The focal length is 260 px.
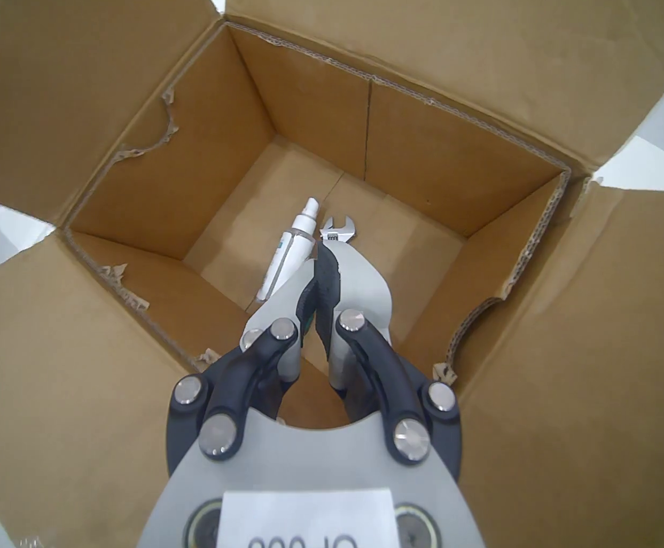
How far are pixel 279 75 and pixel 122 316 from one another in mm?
231

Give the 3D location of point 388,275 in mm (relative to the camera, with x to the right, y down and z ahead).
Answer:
(64, 1, 304)

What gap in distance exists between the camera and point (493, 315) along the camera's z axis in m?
0.153

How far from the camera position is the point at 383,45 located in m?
0.150

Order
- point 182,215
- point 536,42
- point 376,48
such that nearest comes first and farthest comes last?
point 536,42, point 376,48, point 182,215

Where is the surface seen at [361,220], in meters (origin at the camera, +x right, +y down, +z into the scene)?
(0.034, -0.066, 0.314)

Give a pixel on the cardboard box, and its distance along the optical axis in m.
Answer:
(458, 148), 0.180 m

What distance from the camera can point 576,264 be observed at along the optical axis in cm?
13.2

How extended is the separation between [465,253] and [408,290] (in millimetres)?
73

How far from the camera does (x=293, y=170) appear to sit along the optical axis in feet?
1.075

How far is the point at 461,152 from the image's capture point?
18.2 cm

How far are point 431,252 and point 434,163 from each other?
11.7 centimetres

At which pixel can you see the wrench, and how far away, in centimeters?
(337,229), 30.8 centimeters

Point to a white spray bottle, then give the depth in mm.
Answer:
(289, 249), 285 mm

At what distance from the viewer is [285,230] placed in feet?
1.056

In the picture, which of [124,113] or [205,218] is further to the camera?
[205,218]

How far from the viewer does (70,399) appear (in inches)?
5.38

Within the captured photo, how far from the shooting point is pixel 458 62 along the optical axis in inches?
5.43

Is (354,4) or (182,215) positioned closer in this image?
(354,4)

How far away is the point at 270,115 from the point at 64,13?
0.643 ft
